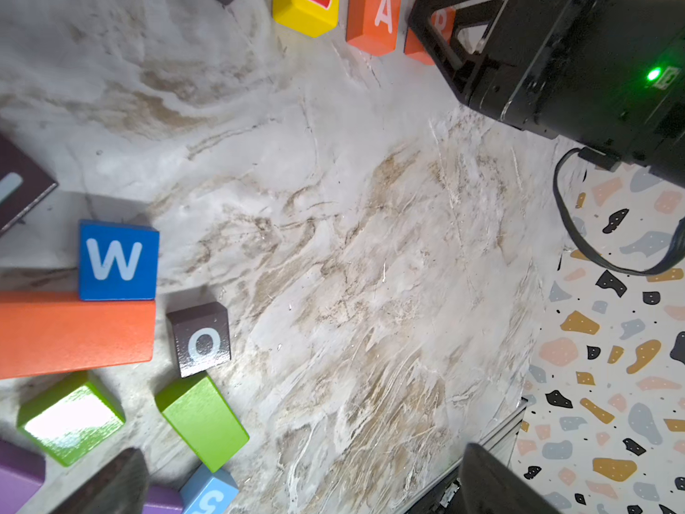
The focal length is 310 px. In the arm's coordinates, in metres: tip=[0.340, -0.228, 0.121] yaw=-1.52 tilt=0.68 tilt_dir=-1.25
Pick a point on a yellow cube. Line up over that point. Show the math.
Yellow cube: pixel (304, 12)
Where the gripper would land: (195, 344)
Error right in the image ~ 0.065 m
Error up in the image ~ 0.149 m
Image right, in the arm's axes = (cos(yaw), sin(yaw)) = (cos(-1.52), sin(-1.52)) = (0.051, -0.999)
Image up, in the arm's axes = (-sin(yaw), cos(yaw)) = (0.999, 0.051)
Move = error right * image right + error up * image up = 0.065 * (0.051, -0.999) + 0.149 * (0.999, 0.051) = (0.152, -0.057) m
Target = tip + move = (0.340, -0.228) + (0.152, -0.057) = (0.492, -0.285) m
Length of the move = sqrt(0.152**2 + (-0.057)**2) = 0.162 m
Lined up to begin with (within 0.02 m)? 0.162 >= 0.02, so no
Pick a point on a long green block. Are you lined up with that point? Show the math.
Long green block: pixel (192, 406)
Where the gripper would land: (195, 344)
Error right in the image ~ -0.005 m
Error up in the image ~ -0.034 m
Image right, in the arm's axes = (cos(yaw), sin(yaw)) = (cos(-1.52), sin(-1.52)) = (0.051, -0.999)
Image up, in the arm's axes = (-sin(yaw), cos(yaw)) = (0.999, 0.051)
Move = error right * image right + error up * image up = -0.005 * (0.051, -0.999) + (-0.034) * (0.999, 0.051) = (-0.034, 0.003) m
Target = tip + move = (0.340, -0.228) + (-0.034, 0.003) = (0.306, -0.225) m
Length of the move = sqrt((-0.034)**2 + 0.003**2) = 0.034 m
Lined up (within 0.02 m)? 0.034 >= 0.02, so no
